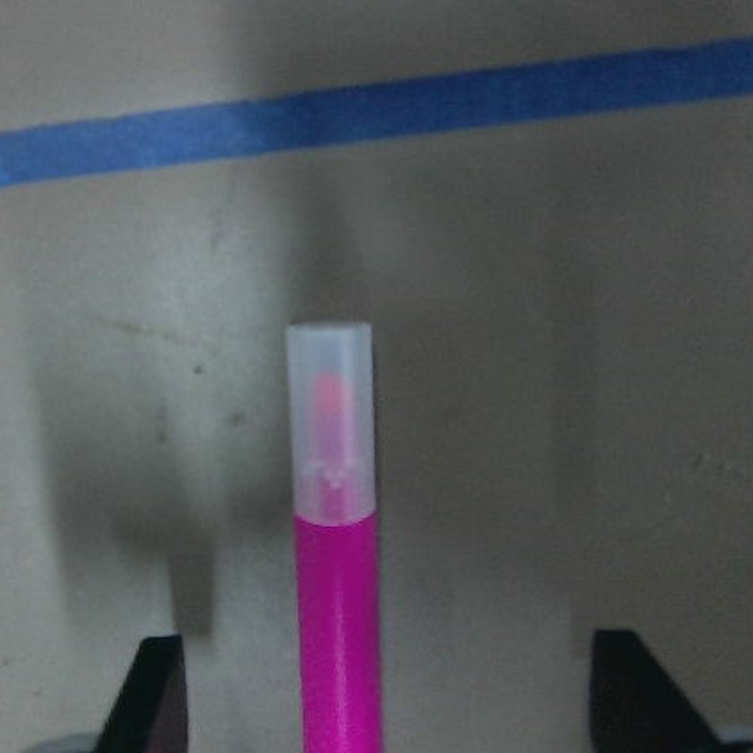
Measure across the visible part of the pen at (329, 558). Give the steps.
Physical span: about 1.6 cm
Opposite edges: (297, 559), (376, 557)
Span in the image = sqrt((376 - 297)^2 + (559 - 557)^2) = 79 px
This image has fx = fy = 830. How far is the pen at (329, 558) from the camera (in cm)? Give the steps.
Distance from the camera = focal length * physical span / span in the image = 830 * 1.6 / 79 = 16.8 cm
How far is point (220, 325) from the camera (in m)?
0.16
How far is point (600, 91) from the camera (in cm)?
14.9
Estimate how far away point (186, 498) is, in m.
0.16
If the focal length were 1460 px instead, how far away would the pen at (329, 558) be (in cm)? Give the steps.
Distance from the camera = focal length * physical span / span in the image = 1460 * 1.6 / 79 = 29.6 cm
